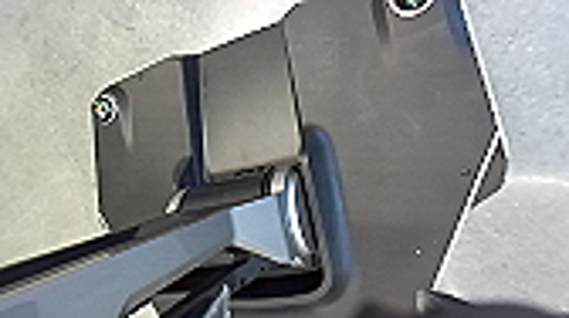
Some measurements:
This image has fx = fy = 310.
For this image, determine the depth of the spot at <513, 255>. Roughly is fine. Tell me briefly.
The scene depth at the spot at <513, 255> is 23 inches.
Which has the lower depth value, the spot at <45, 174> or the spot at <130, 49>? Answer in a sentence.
Between the spot at <130, 49> and the spot at <45, 174>, the nearer to the camera turns out to be the spot at <130, 49>.
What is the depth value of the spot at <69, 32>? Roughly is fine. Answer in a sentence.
The distance between the camera and the spot at <69, 32> comes out to 38 inches.
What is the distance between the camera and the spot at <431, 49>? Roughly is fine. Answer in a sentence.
Seen from the camera, the spot at <431, 49> lies at a depth of 15 inches.
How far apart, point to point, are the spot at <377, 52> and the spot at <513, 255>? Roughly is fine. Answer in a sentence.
The spot at <513, 255> lies at a distance from the spot at <377, 52> of about 19 inches.
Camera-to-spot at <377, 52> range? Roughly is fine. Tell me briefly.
The depth of the spot at <377, 52> is 16 inches.
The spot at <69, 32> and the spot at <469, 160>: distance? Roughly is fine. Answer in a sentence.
distance from the spot at <69, 32> to the spot at <469, 160> is roughly 45 inches
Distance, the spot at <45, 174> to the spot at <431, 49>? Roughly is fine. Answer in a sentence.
Measured point to point, the spot at <45, 174> and the spot at <431, 49> are 47 inches apart.
